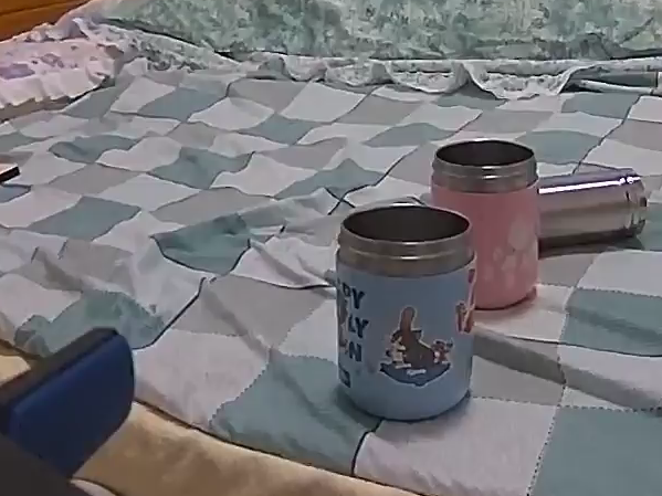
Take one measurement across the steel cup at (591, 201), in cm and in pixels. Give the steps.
True span ≈ 6.6 cm
Endpoints: (589, 168), (595, 242)
Span in the image = √((595 - 589)² + (242 - 168)²) = 74 px
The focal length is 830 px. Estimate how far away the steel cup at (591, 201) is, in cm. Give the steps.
Depth = focal length × true span / span in the image = 830 × 6.6 / 74 = 74.0 cm
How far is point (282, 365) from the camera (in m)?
0.520
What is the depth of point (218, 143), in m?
1.067
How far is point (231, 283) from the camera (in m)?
0.636
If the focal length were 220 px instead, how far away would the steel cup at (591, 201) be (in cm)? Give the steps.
Depth = focal length × true span / span in the image = 220 × 6.6 / 74 = 19.6 cm
